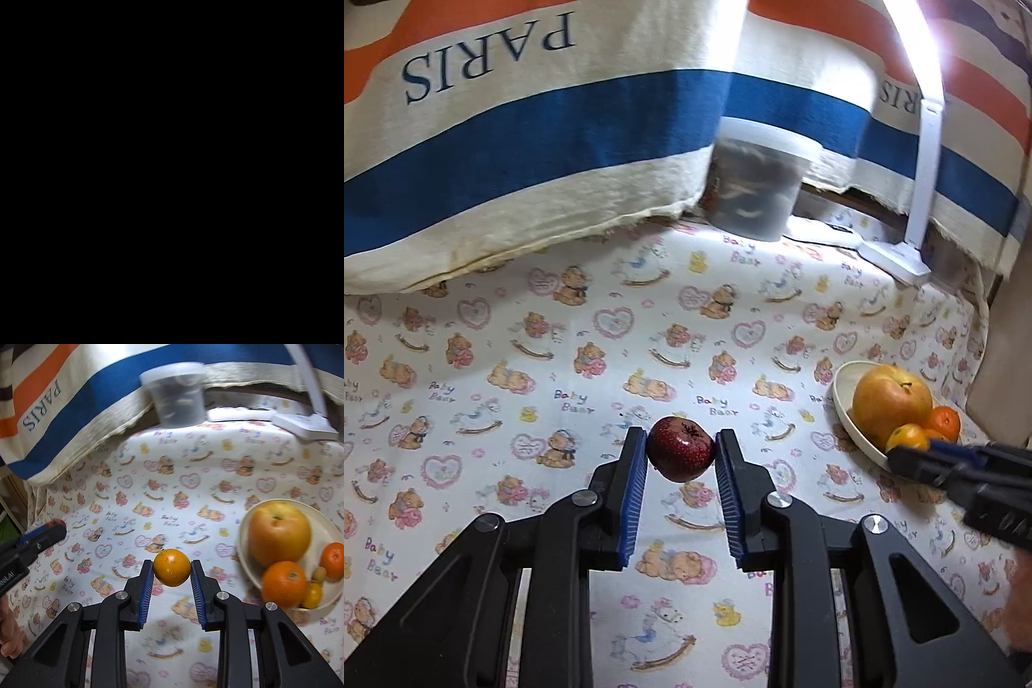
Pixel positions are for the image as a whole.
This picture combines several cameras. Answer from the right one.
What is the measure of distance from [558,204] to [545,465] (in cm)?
18.3

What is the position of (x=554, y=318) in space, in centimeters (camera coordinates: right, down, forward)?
(-11.8, -2.2, 27.1)

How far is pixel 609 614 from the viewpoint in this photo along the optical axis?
5.17 inches

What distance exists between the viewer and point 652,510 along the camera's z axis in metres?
0.199

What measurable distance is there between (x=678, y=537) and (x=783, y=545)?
0.479 ft

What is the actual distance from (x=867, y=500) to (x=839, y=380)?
0.491 feet

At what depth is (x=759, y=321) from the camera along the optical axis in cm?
31.8

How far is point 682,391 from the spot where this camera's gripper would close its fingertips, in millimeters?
181

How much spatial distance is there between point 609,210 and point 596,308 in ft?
0.321

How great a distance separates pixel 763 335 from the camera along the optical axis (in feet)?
1.077

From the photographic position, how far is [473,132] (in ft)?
0.469

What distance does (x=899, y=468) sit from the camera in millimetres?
145

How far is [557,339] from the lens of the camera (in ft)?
0.917

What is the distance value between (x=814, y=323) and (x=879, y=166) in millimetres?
262

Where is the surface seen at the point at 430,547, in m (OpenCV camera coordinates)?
(-0.164, 0.128, 0.126)

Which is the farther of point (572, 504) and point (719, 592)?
point (719, 592)

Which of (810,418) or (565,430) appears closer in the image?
(565,430)

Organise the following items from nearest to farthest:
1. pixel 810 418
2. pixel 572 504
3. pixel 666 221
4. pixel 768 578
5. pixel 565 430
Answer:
pixel 572 504
pixel 768 578
pixel 565 430
pixel 666 221
pixel 810 418

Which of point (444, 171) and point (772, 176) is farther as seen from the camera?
point (772, 176)

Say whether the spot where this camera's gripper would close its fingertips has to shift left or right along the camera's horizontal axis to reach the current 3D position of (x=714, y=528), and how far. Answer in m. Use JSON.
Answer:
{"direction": "right", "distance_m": 0.024}

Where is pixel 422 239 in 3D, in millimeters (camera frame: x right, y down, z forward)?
(-181, -74, 160)

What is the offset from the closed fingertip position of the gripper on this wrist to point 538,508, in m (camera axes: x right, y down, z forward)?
(-0.094, 0.070, 0.050)

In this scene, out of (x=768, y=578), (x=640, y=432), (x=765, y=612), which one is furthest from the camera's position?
(x=768, y=578)

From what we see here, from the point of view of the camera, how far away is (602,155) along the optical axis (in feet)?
0.591

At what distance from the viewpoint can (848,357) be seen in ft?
1.223

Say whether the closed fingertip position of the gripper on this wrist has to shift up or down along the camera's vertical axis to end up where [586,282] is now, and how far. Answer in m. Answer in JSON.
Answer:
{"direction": "up", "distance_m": 0.091}

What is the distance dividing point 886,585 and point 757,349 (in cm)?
29.6
